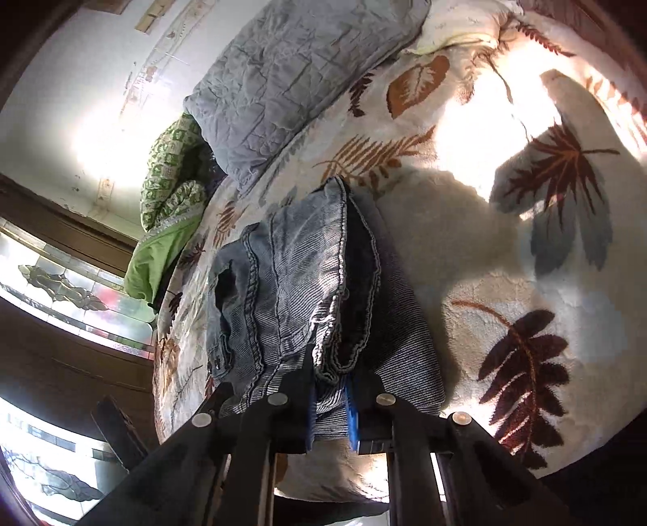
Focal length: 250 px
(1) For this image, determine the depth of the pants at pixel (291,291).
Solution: The depth is 6.6 inches.
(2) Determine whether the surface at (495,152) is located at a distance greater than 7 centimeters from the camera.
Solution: yes
